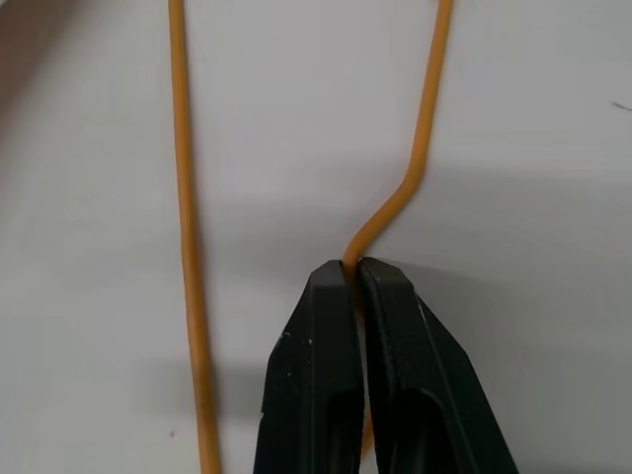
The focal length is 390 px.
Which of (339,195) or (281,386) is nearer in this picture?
(281,386)

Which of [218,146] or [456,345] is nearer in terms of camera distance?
[456,345]

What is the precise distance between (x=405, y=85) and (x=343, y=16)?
2.8cm

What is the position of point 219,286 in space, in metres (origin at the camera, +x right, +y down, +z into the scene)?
(-0.024, 0.013, 0.103)

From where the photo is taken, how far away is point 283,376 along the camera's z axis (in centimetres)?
6.2

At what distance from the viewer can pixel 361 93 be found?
0.354ft

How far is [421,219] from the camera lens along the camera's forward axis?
0.103 metres

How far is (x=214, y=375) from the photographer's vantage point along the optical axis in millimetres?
100

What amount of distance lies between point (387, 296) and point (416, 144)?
0.049m

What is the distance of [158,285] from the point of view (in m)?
0.103

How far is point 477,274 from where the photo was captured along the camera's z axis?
0.327 feet

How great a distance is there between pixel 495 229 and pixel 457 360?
0.160 ft

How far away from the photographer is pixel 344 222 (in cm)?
10.3

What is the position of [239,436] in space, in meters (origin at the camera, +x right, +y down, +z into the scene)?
(-0.018, 0.050, 0.098)

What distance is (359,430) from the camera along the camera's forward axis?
0.064m

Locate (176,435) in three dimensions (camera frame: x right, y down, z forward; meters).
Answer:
(-0.034, 0.051, 0.098)

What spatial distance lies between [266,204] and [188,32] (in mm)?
59

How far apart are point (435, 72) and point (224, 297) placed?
0.274 ft

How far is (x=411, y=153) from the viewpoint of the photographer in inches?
4.11
